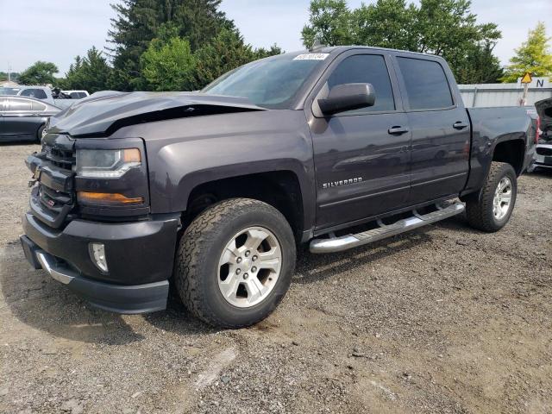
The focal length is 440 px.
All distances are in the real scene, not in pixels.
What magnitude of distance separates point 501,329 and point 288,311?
1.44 metres

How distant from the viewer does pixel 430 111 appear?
4.03m

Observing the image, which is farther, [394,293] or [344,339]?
[394,293]

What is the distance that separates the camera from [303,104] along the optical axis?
10.0ft

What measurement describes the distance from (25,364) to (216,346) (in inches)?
41.8

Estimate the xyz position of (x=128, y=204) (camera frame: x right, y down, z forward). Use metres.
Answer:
(-0.79, -0.01, 2.36)

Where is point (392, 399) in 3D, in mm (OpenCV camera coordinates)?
(589, 972, 2221)

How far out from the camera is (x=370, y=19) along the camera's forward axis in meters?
49.3

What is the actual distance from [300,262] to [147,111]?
7.00 feet

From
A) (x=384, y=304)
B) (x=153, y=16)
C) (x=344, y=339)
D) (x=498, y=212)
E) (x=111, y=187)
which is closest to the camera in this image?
(x=111, y=187)

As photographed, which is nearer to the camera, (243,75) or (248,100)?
(248,100)

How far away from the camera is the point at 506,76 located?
3966cm

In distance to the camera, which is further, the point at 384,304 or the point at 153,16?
the point at 153,16

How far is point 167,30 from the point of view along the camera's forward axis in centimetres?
4991

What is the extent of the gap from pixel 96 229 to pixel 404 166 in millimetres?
2467

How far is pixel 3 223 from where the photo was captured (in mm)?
5016

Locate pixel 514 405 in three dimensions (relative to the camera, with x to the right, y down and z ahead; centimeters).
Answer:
(119, 99, 221)

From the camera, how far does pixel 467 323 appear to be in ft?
9.88

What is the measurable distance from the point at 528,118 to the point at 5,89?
19.8m

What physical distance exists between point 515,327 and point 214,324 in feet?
6.62

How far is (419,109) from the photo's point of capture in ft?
13.0

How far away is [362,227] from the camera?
467cm

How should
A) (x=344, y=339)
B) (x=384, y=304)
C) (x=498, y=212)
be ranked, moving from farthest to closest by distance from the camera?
(x=498, y=212) > (x=384, y=304) > (x=344, y=339)
